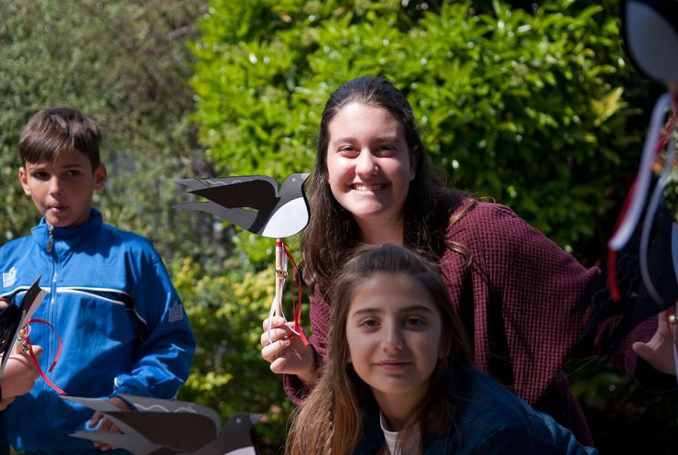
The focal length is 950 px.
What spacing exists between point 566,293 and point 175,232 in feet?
13.9

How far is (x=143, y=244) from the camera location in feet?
9.94

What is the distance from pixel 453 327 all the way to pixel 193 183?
29.1 inches

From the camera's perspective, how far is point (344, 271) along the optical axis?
89.3 inches

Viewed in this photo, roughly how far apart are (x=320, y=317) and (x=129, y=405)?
0.68m

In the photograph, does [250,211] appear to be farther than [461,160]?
No

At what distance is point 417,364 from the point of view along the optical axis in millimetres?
2068

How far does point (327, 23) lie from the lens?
4578 mm

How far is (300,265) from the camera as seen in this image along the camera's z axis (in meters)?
2.78

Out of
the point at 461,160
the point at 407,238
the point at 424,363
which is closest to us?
the point at 424,363

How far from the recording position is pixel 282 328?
2382 millimetres

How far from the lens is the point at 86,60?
6126 mm

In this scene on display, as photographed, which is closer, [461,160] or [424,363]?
[424,363]

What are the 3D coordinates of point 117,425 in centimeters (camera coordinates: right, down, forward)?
(-46, 41, 196)

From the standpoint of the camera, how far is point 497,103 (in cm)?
416

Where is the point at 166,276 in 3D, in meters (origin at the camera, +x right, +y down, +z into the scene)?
(-0.54, 0.15, 3.00)

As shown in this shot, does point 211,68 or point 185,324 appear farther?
point 211,68

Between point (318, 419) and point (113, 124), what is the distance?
444 centimetres

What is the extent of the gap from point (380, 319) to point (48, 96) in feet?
13.5

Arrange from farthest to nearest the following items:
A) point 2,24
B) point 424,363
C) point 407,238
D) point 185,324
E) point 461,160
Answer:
point 2,24 → point 461,160 → point 185,324 → point 407,238 → point 424,363

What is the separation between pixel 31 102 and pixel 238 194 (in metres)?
3.62

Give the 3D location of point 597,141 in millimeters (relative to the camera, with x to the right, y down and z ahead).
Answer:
(1211, -401, 4478)

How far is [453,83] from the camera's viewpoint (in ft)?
13.5
